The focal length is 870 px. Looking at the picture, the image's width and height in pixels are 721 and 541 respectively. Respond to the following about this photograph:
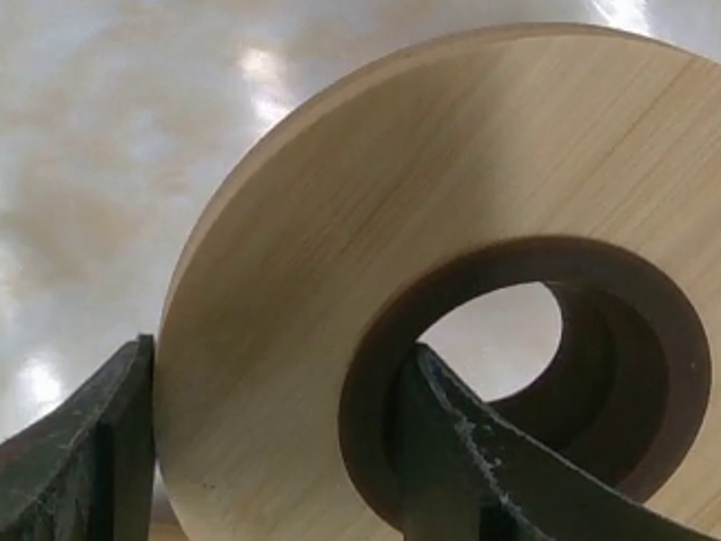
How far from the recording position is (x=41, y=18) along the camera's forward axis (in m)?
0.24

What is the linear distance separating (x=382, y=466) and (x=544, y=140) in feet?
0.20

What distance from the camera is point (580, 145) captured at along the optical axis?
128 mm

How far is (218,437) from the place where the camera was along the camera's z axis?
0.465ft

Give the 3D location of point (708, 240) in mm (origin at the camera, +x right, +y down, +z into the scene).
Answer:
(53, -5, 137)

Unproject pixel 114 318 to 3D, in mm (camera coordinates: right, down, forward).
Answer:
(-78, 15, 269)

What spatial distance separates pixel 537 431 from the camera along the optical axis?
0.545 ft

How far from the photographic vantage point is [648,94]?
126 millimetres

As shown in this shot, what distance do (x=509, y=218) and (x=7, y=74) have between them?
0.587 ft

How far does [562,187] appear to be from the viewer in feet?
0.43

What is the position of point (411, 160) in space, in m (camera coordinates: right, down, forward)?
(0.007, -0.016, 0.127)

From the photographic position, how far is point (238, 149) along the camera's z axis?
0.25m

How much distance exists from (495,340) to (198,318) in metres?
0.15

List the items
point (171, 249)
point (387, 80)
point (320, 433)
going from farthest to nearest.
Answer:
point (171, 249)
point (320, 433)
point (387, 80)

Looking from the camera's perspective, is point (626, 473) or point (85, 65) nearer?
point (626, 473)

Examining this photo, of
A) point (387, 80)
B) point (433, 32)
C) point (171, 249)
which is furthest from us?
point (171, 249)

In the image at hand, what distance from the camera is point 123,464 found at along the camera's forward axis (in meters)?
0.11

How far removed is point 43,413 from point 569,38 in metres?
0.22

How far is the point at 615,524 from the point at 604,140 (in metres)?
0.07

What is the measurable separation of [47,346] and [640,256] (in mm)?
201

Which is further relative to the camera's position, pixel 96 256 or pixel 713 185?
pixel 96 256

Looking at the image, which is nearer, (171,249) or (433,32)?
(433,32)

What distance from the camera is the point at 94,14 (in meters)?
0.24
